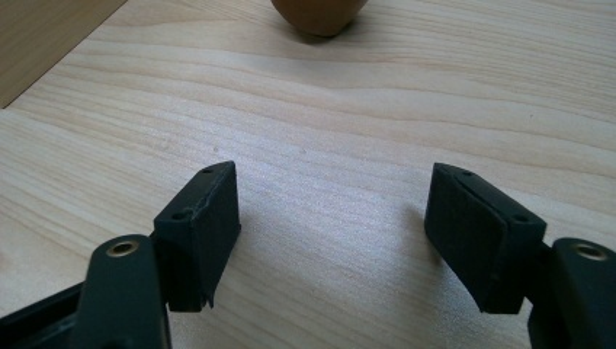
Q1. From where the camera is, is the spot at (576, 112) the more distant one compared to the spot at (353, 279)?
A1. yes

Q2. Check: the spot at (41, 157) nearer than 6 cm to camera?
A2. no

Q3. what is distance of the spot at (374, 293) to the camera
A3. approximately 9.5 cm

